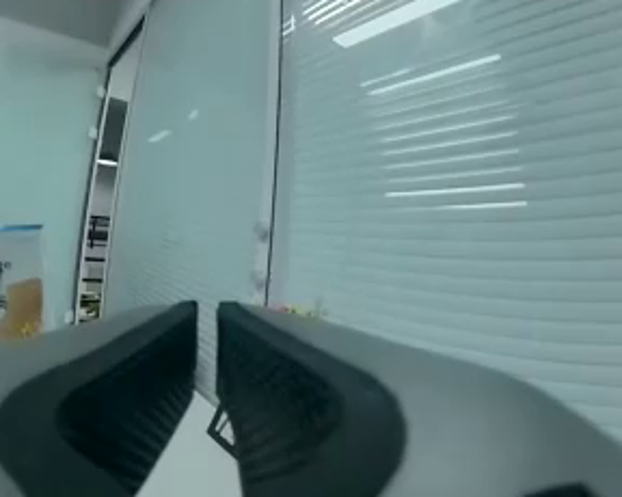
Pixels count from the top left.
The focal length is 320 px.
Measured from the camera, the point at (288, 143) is 0.63m away.
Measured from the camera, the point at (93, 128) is 1.91m away.
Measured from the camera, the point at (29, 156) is 1.61m away.
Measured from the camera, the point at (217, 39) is 0.81m away.
